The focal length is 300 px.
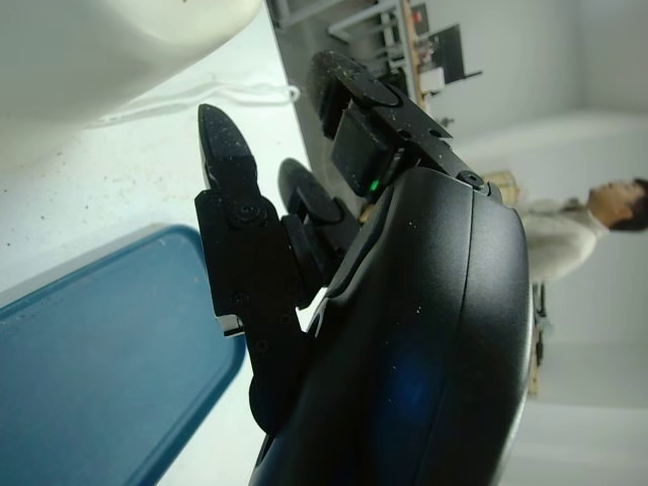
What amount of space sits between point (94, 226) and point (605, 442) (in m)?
3.929

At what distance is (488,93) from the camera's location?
3267 millimetres

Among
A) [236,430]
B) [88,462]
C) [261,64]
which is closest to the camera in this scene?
[88,462]

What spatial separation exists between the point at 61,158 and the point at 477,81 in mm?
3997

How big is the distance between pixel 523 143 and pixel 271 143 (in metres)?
3.420

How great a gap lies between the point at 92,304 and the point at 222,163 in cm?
18.3

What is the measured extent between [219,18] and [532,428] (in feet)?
12.762

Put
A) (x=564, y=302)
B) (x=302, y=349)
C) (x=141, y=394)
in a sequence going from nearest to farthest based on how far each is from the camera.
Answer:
(x=302, y=349) < (x=141, y=394) < (x=564, y=302)

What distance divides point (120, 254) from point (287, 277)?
201 millimetres

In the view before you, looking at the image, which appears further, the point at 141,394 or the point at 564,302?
the point at 564,302

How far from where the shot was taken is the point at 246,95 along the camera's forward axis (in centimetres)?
39.6

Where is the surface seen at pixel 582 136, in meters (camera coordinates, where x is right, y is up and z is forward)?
(2.510, 0.943, 2.780)

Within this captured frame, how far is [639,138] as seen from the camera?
8.597ft

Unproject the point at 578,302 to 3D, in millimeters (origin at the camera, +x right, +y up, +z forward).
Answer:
(2752, -670, 3107)

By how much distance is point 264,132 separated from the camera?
0.430m

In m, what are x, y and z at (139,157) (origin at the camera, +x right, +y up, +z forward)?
(-0.144, 0.066, 0.252)

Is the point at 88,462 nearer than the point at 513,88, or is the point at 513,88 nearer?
the point at 88,462

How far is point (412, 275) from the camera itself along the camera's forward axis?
0.060 m

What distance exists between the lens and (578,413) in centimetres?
274.5

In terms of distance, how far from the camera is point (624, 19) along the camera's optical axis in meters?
2.595

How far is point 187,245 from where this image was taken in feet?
0.928

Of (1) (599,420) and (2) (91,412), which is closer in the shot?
(2) (91,412)

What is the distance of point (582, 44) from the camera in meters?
2.836
